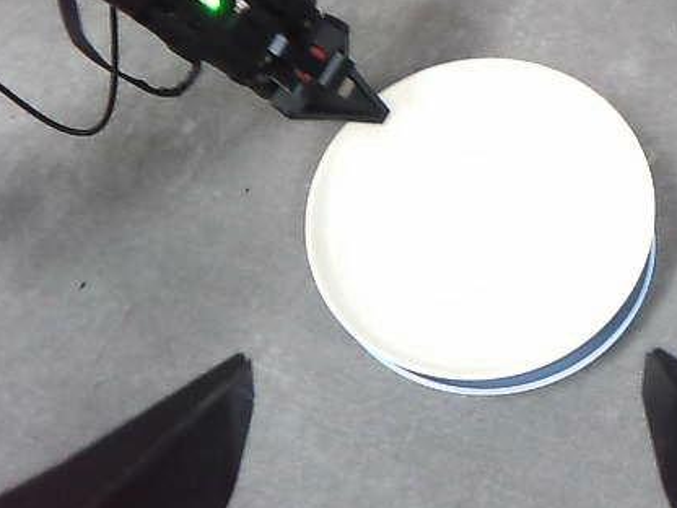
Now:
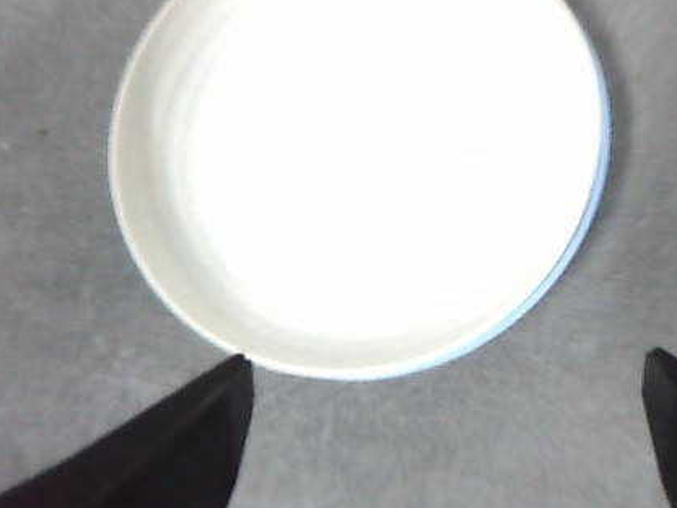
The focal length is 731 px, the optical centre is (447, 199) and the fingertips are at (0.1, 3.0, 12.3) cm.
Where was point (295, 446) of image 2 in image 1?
[385, 441]
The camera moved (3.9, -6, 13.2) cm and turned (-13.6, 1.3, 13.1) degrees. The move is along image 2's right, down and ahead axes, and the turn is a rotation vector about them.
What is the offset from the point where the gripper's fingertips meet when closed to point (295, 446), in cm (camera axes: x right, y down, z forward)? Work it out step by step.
Match in image 1: (385, 441)
Lens distortion: small
Corrected for the turn = (385, 441) rotated by (13.6, -1.3, -13.1) degrees = (406, 270)
Shift in y = 270 - 446 = -176 px
Pixels from centre = 270 - 199 = 71 px
Depth = (focal length * move down - pixels from centre * move ahead) / shift = (731 * (-6) - 71 * 13.2) / (-176) = (-4386 - 937.2) / (-176) = -5323.2 / (-176) = 30.2 cm
Right of the camera = (x - centre x) * depth / focal length = (295 - 447) * 30.2 / 731 = -6.3 cm
Down from the camera = (y - centre y) * depth / focal length = (446 - 199) * 30.2 / 731 = 10.2 cm
From the fingertips = (right, down, depth) - fingertips = (-6.3, 10.2, 30.2) - (0.1, 3.0, 12.3) = (-6.4, 7.2, 17.9) cm
Would closing now pinch that exact spot? no
